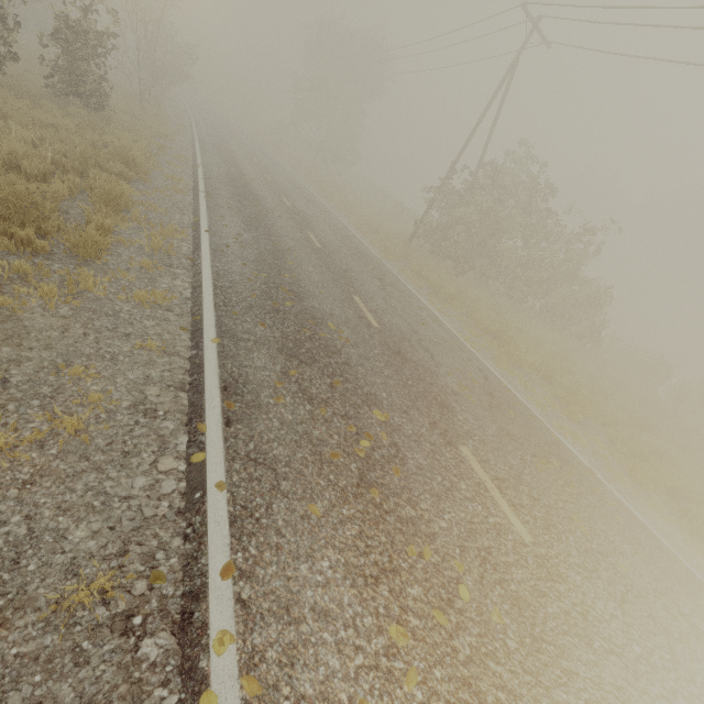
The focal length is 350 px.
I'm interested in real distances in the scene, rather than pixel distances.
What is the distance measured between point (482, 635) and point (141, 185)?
12.3 m

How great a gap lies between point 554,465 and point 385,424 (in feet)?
11.7

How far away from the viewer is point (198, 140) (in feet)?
67.3

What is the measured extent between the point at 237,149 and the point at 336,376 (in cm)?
2444

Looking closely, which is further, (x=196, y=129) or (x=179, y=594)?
(x=196, y=129)

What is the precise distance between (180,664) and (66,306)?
174 inches

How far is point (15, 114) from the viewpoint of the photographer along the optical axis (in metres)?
8.80

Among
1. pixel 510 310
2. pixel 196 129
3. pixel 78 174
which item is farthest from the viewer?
pixel 196 129

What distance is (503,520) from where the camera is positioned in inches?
175

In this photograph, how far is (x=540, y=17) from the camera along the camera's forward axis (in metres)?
17.0

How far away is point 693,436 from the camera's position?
12.4 meters

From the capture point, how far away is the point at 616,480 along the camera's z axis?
754 cm

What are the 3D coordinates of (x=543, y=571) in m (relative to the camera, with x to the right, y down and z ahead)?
(2.19, 2.51, 4.02)

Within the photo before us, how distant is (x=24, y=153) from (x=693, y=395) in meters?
26.0

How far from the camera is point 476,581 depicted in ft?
11.6

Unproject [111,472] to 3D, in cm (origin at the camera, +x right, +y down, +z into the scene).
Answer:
(-215, 108, 315)

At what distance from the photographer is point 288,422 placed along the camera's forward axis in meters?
4.33

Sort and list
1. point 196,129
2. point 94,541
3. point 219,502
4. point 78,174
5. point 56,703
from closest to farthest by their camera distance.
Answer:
point 56,703, point 94,541, point 219,502, point 78,174, point 196,129

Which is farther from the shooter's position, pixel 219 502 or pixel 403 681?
pixel 219 502

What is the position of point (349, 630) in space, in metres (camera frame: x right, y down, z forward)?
(-0.02, 2.16, 2.72)

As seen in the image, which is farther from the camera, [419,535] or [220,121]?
[220,121]

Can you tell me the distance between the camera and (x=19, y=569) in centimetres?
237
